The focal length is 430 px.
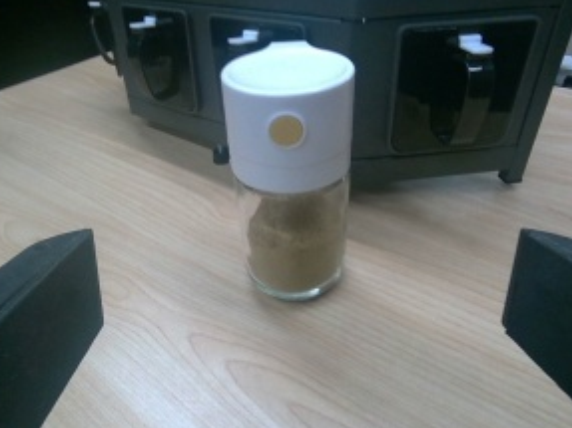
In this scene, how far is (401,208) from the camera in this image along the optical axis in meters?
0.331

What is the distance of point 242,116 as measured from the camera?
0.188m

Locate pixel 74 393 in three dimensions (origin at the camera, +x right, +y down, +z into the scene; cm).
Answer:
(-10.8, 9.2, 21.5)

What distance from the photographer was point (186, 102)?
37.4cm

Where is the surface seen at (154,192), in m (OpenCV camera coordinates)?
(-0.112, -0.019, 0.365)

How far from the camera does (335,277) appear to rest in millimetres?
261

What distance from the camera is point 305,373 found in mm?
222

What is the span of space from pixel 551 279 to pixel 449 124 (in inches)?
8.38

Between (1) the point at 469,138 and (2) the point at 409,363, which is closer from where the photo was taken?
(2) the point at 409,363

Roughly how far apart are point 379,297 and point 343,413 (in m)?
0.077

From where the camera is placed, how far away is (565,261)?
0.083m

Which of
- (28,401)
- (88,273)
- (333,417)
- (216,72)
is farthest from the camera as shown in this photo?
(216,72)

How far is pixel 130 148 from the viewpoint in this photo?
1.421 ft

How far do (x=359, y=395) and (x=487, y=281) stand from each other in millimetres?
113

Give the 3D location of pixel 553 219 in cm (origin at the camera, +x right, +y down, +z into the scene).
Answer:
(18.7, 0.4, 31.2)

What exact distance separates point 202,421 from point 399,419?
0.092 metres

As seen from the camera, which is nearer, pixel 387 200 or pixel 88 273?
pixel 88 273

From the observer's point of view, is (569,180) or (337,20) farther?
(569,180)

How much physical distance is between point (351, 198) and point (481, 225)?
94 mm

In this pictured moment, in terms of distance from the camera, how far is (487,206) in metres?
0.328

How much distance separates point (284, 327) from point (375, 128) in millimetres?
144

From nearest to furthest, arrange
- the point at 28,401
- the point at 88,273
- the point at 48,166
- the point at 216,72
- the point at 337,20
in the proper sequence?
the point at 28,401, the point at 88,273, the point at 337,20, the point at 216,72, the point at 48,166

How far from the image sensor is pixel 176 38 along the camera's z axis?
1.121ft
